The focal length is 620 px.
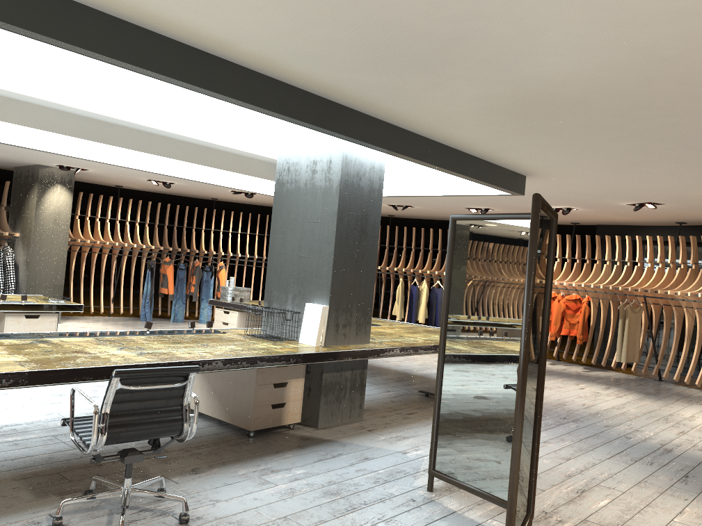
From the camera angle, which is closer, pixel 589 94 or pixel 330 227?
pixel 589 94

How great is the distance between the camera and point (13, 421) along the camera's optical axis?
196 inches

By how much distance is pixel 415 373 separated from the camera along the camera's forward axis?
9119 millimetres

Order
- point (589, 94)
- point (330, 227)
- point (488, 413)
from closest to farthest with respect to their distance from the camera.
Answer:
1. point (488, 413)
2. point (589, 94)
3. point (330, 227)

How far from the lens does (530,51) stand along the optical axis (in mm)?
3473

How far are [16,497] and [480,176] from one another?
16.8 ft

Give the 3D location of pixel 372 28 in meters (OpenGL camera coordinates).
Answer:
(0.12, 1.28, -3.34)

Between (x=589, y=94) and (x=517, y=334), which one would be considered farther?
(x=589, y=94)

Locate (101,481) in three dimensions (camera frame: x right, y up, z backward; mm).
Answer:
(-1404, -1231, -3504)

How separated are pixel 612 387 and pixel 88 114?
8151 millimetres

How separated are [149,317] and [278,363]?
876cm

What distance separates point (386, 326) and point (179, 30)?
16.9 ft

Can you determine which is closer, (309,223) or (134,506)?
(134,506)

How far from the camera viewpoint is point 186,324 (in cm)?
1285

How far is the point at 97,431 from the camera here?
10.1 ft

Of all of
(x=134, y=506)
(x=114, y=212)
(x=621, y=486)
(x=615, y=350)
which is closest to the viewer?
(x=134, y=506)

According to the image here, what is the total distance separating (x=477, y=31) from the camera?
3.26m

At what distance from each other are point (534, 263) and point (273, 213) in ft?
12.0

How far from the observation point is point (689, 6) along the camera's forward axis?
276cm

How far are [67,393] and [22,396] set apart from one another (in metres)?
0.40

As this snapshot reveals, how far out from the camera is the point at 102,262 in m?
12.9

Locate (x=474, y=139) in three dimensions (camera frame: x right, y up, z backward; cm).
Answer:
(116, 117, -579)

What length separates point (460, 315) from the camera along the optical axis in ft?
13.5
